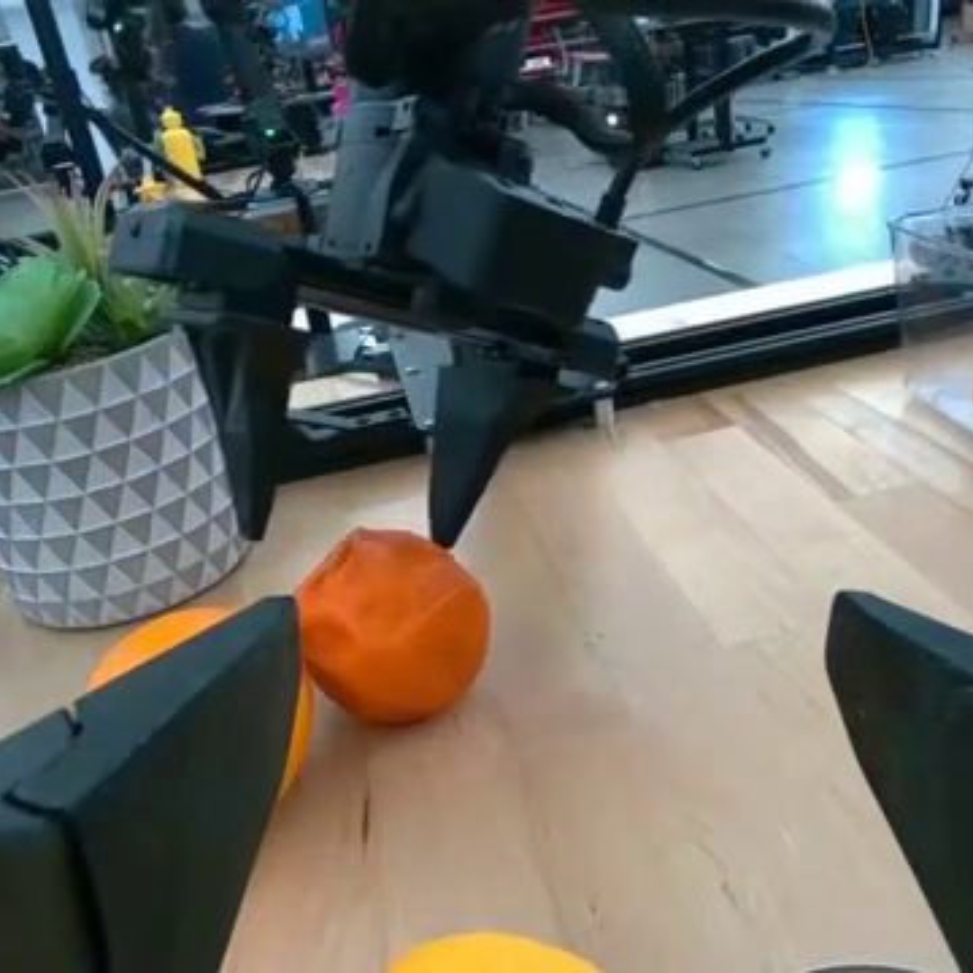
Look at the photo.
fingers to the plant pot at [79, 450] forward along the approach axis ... 262 mm
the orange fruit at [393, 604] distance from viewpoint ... 307 mm
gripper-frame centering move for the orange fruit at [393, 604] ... left by 46 mm, down by 93 mm
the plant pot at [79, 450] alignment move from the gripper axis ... left by 190 mm, down by 65 mm
